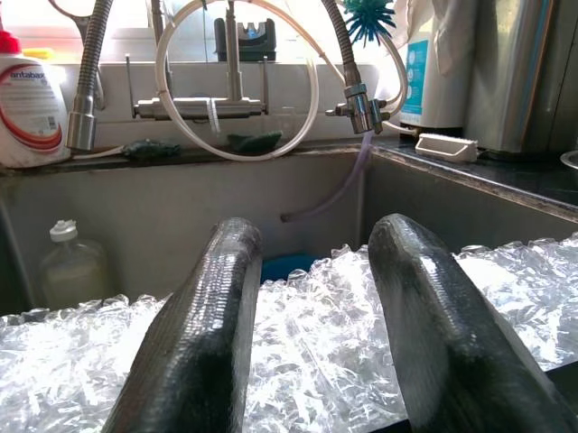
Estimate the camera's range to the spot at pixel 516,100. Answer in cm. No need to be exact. Approximately 41 centimeters.
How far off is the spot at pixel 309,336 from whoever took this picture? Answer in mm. Approximately 107 millimeters.
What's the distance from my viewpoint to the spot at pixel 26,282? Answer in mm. Approximately 486 millimeters.
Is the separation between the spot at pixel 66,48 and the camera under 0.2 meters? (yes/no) No.
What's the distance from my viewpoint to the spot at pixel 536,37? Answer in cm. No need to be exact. Approximately 39 centimeters.
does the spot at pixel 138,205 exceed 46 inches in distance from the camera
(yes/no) No.
